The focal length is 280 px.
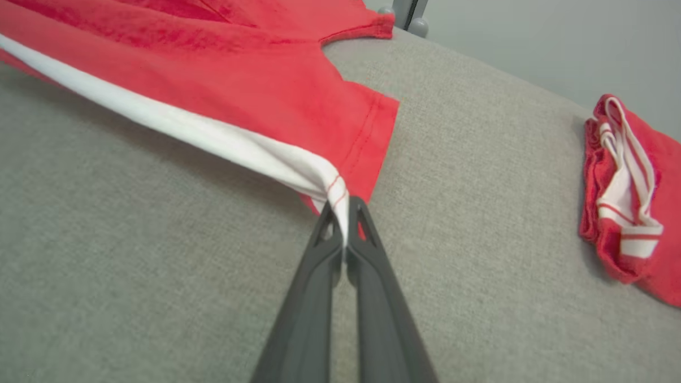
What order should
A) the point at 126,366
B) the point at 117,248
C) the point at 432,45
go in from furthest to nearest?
the point at 432,45, the point at 117,248, the point at 126,366

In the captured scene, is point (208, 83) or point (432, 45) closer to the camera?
point (208, 83)

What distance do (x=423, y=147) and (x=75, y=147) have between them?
0.771 ft

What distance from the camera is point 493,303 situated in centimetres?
16.1

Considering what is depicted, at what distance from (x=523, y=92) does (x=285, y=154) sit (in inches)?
10.82

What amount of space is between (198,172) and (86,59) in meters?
0.111

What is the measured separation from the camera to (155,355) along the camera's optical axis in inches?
5.16

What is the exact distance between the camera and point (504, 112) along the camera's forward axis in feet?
0.821

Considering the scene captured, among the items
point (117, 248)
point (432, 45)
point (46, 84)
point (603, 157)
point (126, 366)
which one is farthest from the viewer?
point (432, 45)

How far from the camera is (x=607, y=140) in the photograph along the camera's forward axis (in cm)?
22.1

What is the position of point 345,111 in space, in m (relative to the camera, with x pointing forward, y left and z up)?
(0.190, -0.003, 0.056)

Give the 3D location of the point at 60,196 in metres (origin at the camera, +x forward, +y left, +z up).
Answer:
(0.159, 0.163, -0.003)

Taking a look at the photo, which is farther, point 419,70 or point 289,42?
point 419,70

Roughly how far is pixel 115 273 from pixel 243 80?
0.141 m

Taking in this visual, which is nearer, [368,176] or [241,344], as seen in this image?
[241,344]

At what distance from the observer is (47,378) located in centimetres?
12.3

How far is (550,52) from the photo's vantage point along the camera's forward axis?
47.6 centimetres

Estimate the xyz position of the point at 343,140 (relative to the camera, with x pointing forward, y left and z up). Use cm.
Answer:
(17.9, -0.2, 3.4)

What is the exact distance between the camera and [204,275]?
0.486ft

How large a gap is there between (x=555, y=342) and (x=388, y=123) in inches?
6.71

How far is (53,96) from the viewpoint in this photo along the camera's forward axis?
0.623 feet

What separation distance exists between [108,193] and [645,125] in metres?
0.426

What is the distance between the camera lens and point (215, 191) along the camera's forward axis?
170 millimetres
